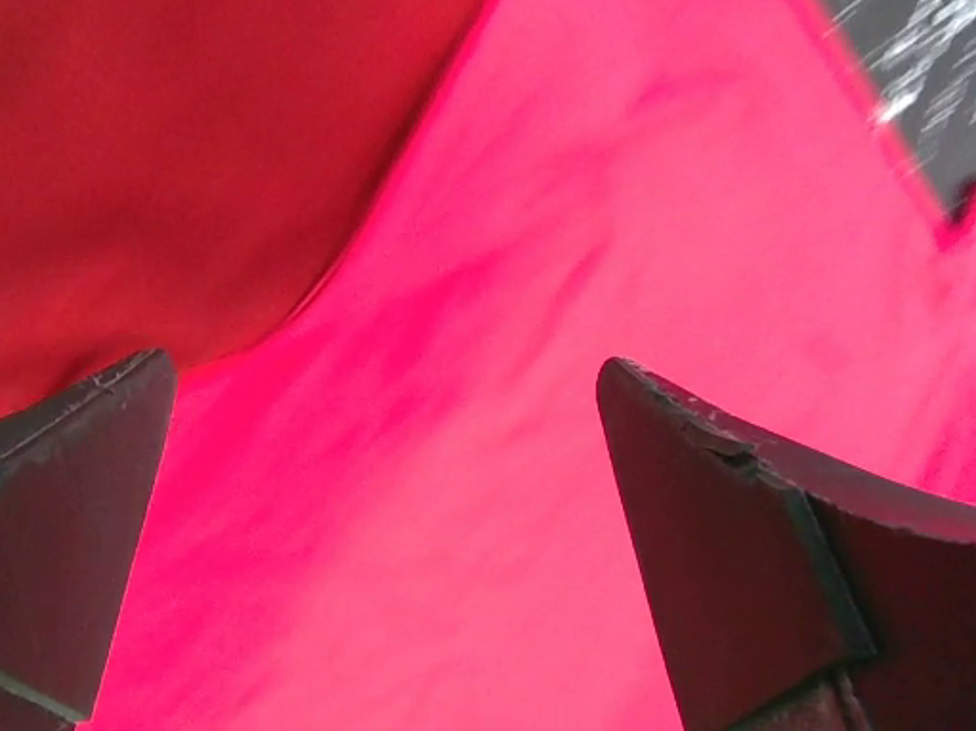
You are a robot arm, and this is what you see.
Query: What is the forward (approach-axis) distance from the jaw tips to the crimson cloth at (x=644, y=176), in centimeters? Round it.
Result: 17
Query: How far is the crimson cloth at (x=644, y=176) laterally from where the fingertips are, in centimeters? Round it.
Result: right: 11
